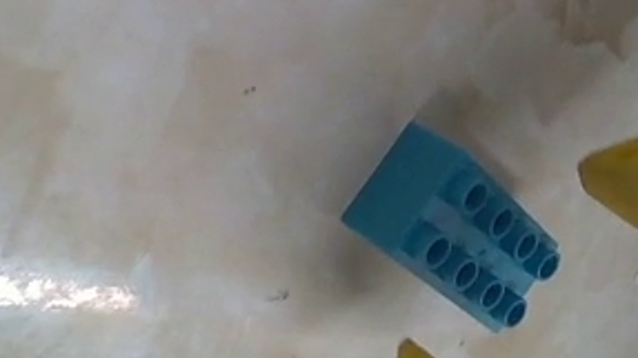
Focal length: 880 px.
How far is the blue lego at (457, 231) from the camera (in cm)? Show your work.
Physical size ≈ 3.0 cm
Endpoints: (424, 278), (494, 181)
Apparent size = √((494 - 424)² + (278 - 181)²) = 120 px
Distance from the camera = focal length · physical size / apparent size = 880 · 3.0 / 120 = 22.0 cm
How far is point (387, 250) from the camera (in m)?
0.21
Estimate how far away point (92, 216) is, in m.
0.18
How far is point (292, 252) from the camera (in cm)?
21.9
